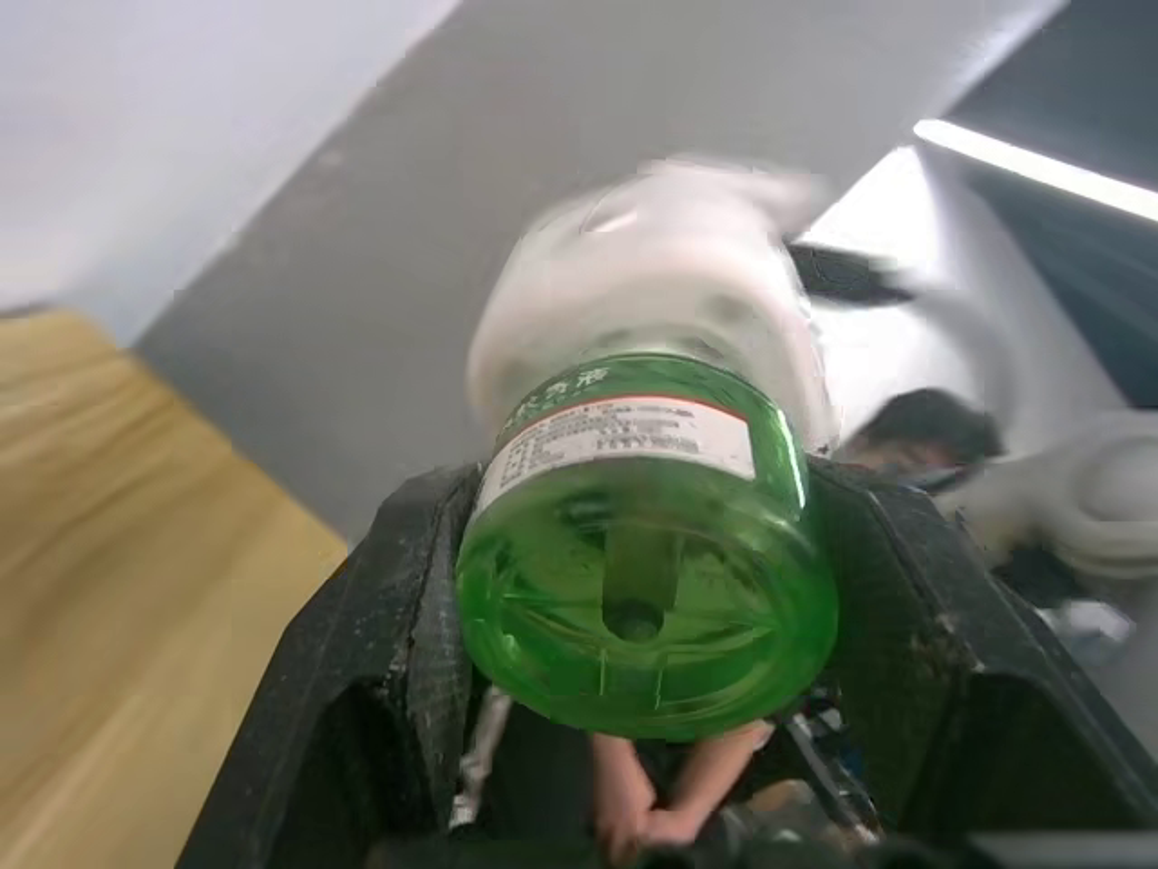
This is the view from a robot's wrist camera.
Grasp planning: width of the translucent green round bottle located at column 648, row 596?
4.0 centimeters.
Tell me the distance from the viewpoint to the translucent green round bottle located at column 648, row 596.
8.0 centimeters.
